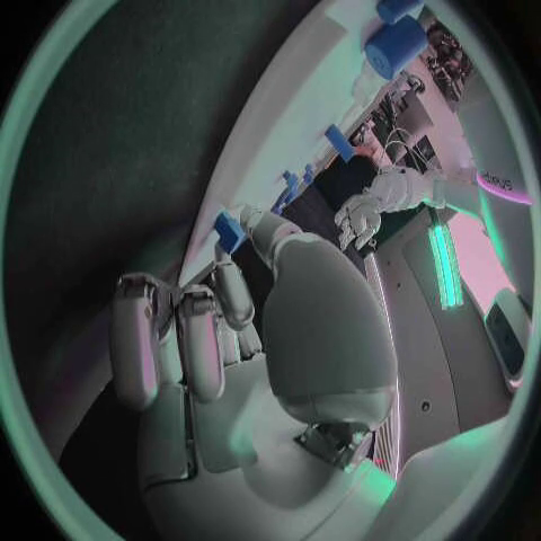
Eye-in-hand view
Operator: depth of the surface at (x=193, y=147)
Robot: The distance from the camera to the surface at (x=193, y=147) is 6.0 centimetres.
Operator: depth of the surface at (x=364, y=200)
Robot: The distance from the camera to the surface at (x=364, y=200) is 36.1 centimetres.
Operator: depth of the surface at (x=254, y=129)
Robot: The distance from the camera to the surface at (x=254, y=129) is 6.8 centimetres.
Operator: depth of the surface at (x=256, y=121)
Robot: The distance from the camera to the surface at (x=256, y=121) is 6.5 centimetres.
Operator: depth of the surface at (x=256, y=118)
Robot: The distance from the camera to the surface at (x=256, y=118) is 6.4 centimetres.
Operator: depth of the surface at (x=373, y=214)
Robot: The distance from the camera to the surface at (x=373, y=214) is 34.3 centimetres.
